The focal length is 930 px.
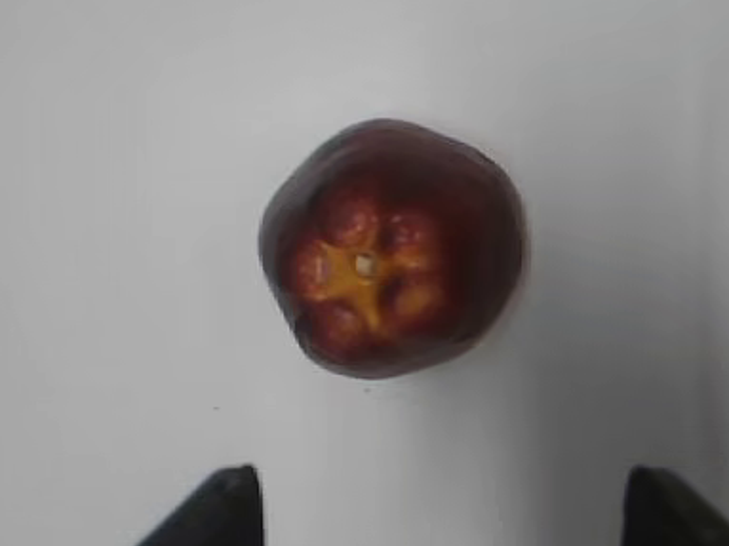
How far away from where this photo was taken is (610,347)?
0.32 m

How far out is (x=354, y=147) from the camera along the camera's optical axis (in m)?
0.26

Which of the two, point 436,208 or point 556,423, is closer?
point 436,208

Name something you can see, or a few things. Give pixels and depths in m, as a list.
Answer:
- dark red apple (391, 250): 0.237 m

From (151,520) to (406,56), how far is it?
182 millimetres

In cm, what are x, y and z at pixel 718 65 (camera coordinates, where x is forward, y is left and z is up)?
(30.9, -11.8, 6.9)

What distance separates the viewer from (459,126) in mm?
313

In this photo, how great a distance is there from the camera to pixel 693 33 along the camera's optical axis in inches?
12.13

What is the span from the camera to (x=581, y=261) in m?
0.32

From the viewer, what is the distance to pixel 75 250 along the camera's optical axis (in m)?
0.32

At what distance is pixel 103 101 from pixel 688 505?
259 mm

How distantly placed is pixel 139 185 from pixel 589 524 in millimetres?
194

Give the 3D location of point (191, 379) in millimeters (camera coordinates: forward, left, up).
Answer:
(325, 59, -37)

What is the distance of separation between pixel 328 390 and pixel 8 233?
0.12m

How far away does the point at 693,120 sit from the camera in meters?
0.31

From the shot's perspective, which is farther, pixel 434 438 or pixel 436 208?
pixel 434 438

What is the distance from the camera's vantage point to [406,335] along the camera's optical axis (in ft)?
0.80
